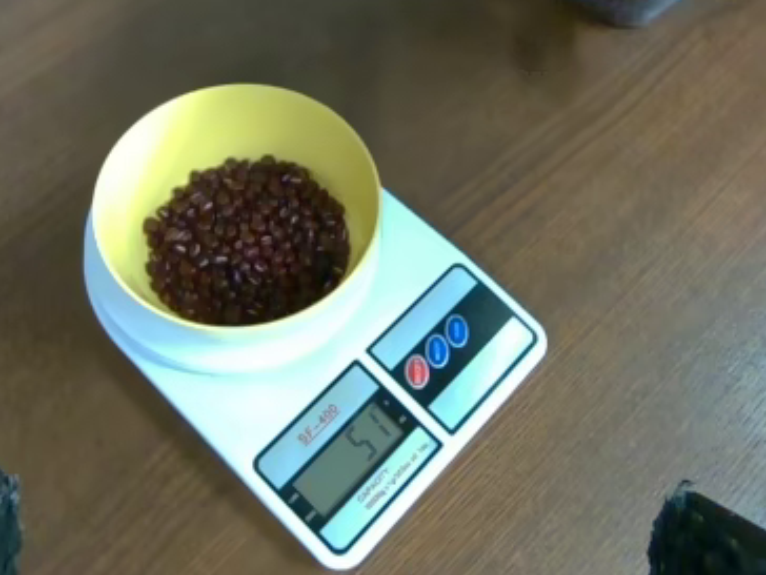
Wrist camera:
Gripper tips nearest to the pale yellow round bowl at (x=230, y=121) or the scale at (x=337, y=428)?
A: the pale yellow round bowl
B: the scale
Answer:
B
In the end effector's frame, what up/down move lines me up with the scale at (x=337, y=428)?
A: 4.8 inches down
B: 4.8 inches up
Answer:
A
